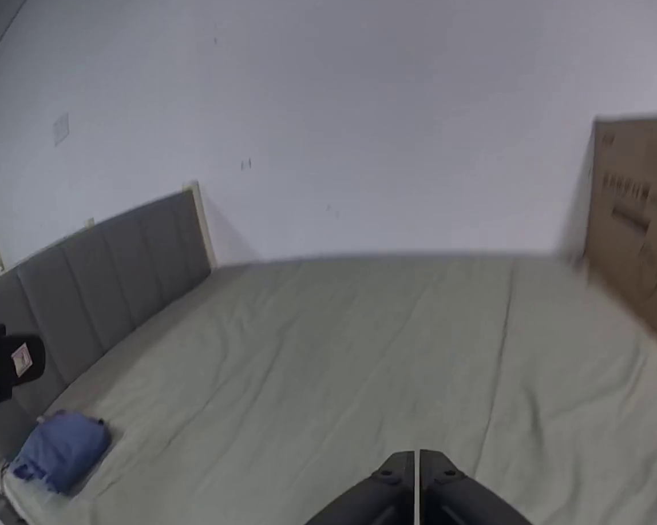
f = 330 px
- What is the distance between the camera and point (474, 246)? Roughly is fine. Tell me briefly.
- It's 42 in away.
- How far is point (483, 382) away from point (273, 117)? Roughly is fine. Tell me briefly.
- roughly 44 in
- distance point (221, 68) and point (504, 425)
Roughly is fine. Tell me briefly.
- I get 57 in.
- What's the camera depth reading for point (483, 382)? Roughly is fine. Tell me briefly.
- About 18 in.
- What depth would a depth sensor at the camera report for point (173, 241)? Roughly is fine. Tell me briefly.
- Looks like 47 in.
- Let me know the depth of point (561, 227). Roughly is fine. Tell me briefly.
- 37 in or so.
